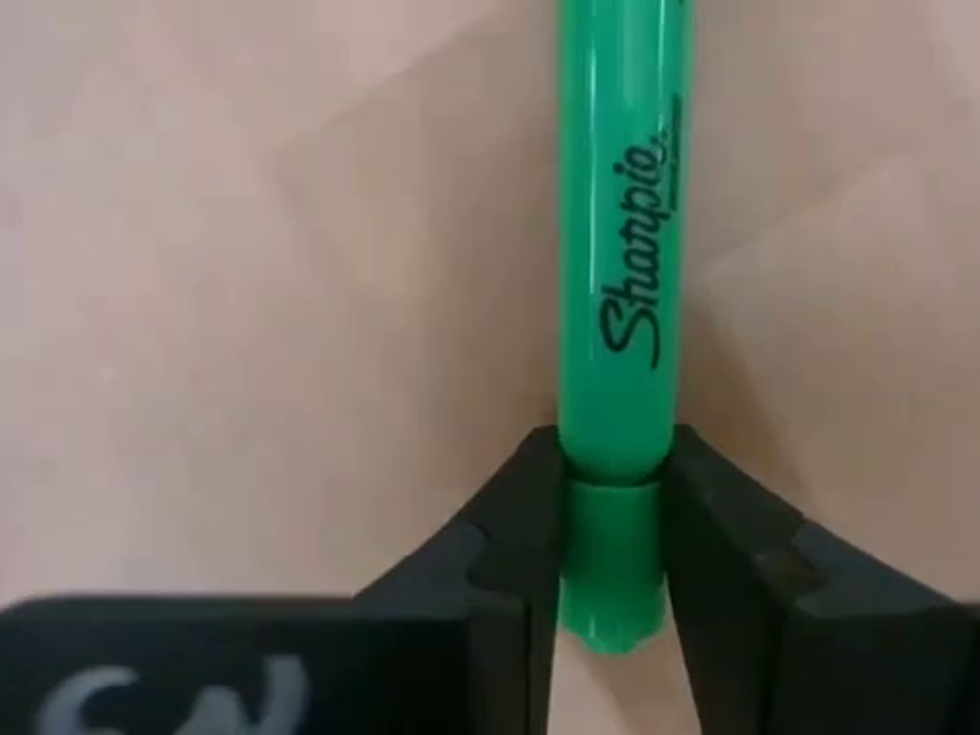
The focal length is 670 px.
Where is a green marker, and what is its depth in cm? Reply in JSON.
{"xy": [625, 37], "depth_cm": 7.6}
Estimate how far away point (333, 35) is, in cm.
8.0
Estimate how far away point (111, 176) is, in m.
0.09
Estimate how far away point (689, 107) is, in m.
0.08
